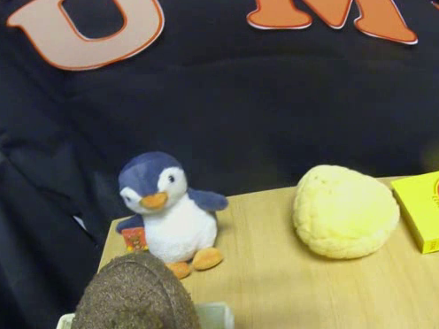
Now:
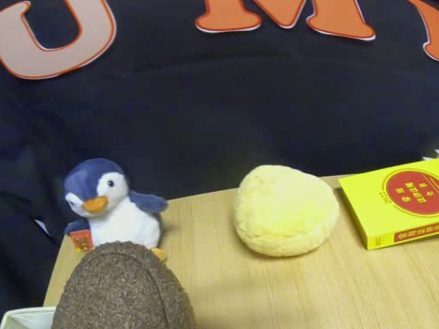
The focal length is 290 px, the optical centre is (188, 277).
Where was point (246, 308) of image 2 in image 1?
[308, 311]
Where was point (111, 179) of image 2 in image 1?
[171, 173]
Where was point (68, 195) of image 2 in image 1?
[124, 189]
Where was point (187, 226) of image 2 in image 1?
[242, 226]
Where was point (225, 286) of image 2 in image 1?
[285, 289]
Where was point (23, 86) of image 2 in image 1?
[62, 77]
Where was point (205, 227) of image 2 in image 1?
[262, 227]
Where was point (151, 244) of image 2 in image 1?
[208, 243]
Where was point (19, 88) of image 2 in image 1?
[57, 80]
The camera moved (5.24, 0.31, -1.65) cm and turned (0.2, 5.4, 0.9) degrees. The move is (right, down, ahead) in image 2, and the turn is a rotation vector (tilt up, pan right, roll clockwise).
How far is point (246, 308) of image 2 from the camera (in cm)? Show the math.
Same point in image 1: (308, 311)
Lens distortion: too large to triangulate
Depth by eye ≈ 43.2 cm
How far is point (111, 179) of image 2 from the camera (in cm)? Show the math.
Same point in image 1: (171, 173)
Lens distortion: too large to triangulate
Depth by eye ≈ 40.2 cm
